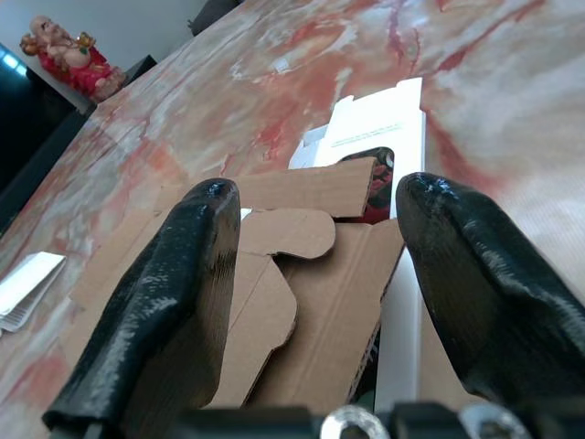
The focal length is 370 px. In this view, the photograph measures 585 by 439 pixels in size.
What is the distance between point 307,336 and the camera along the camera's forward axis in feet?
0.428

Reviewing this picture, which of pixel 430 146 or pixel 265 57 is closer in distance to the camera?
pixel 430 146

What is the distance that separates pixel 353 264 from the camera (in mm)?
138

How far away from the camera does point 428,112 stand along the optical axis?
0.221 metres

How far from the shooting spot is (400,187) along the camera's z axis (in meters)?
0.103

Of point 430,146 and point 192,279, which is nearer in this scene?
point 192,279

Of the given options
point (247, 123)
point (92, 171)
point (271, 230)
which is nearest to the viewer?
point (271, 230)

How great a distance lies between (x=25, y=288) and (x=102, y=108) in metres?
0.574

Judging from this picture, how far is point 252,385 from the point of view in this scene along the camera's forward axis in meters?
0.127

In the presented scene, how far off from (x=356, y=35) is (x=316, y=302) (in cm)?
28.7

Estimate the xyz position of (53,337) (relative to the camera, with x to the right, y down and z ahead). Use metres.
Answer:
(-0.203, 0.101, 0.313)

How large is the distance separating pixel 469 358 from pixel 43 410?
298mm

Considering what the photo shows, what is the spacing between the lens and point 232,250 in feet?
0.309

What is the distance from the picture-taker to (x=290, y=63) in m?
0.384

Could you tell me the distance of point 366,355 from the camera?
115mm

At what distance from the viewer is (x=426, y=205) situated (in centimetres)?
8.1

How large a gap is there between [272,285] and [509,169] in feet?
0.390

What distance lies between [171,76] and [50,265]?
0.402 metres

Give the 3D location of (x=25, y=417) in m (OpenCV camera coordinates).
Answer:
(-0.191, 0.143, 0.266)

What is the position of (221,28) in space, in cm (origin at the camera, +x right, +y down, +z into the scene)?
(-12.7, -33.8, 66.2)

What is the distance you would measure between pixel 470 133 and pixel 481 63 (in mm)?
60

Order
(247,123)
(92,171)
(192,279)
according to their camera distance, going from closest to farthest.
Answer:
(192,279), (247,123), (92,171)

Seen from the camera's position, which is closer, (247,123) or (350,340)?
(350,340)
